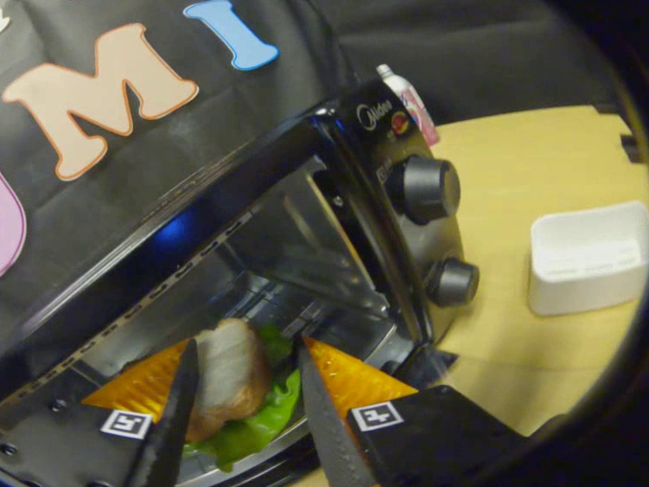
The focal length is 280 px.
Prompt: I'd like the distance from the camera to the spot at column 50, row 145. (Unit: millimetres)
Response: 313 millimetres

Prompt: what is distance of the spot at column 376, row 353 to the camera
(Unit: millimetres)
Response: 168 millimetres

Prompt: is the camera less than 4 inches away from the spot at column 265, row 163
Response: yep

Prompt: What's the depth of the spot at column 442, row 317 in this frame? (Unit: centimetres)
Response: 18.0 centimetres

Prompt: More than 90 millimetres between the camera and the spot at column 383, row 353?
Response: yep

